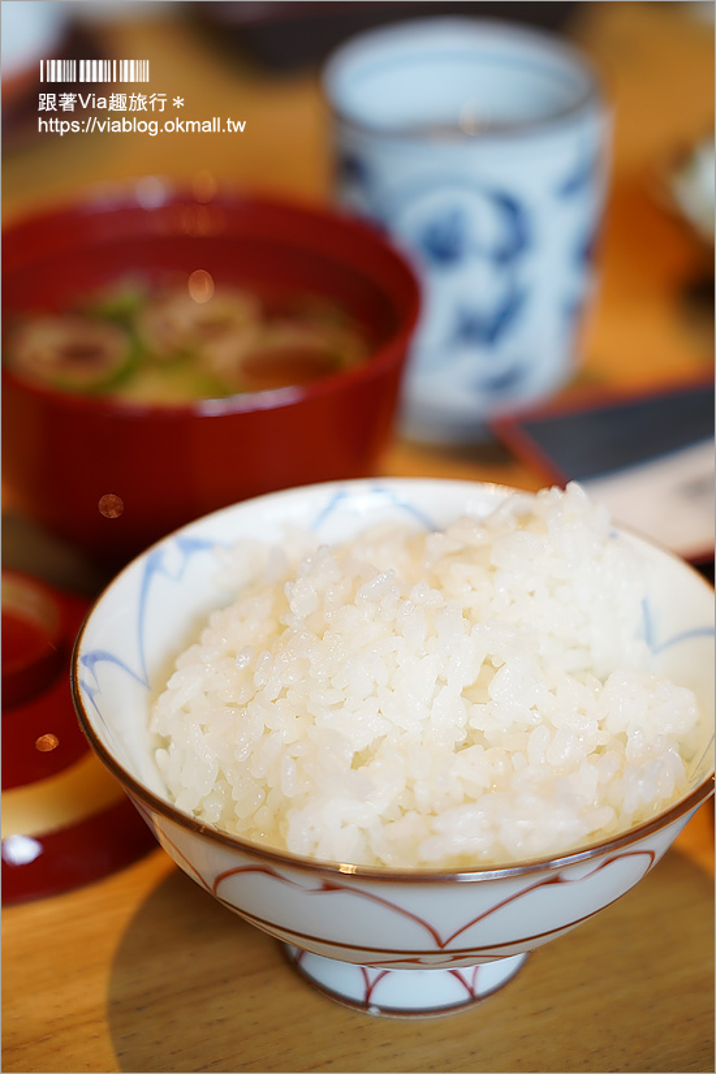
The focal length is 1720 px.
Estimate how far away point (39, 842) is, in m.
0.331
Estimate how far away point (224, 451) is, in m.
0.364
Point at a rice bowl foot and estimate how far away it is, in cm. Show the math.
Location: (405, 983)
Endpoints: (298, 973), (507, 983)
Apparent span = √((507 − 298)² + (983 − 973)²) = 209 px
Real span ≈ 3.8 cm
Distance from the camera = focal length × real span ÷ apparent span = 1720 × 3.8 ÷ 209 = 31.3 cm
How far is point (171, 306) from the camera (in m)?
0.430
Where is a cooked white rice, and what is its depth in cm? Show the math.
Location: (428, 695)
Endpoints: (151, 723), (690, 691)
Apparent span = √((690 − 151)² + (723 − 691)²) = 540 px
Real span ≈ 9.6 cm
Distance from the camera = focal length × real span ÷ apparent span = 1720 × 9.6 ÷ 540 = 30.6 cm
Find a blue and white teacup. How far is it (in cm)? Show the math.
Location: (475, 202)
Endpoints: (448, 18), (507, 409)
Apparent span = √((507 − 448)² + (409 − 18)²) = 395 px
Real span ≈ 9.9 cm
Distance from the camera = focal length × real span ÷ apparent span = 1720 × 9.9 ÷ 395 = 43.1 cm
